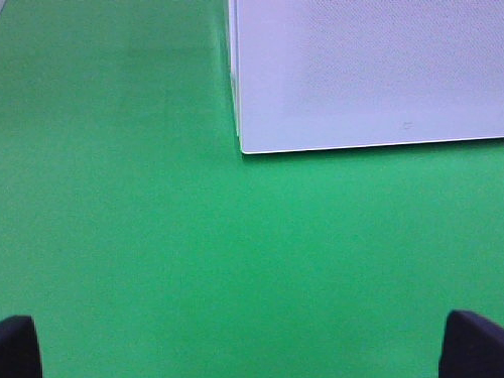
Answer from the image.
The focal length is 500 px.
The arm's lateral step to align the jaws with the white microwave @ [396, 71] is 14.7 centimetres right.
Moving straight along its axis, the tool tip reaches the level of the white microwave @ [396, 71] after 37.8 centimetres.
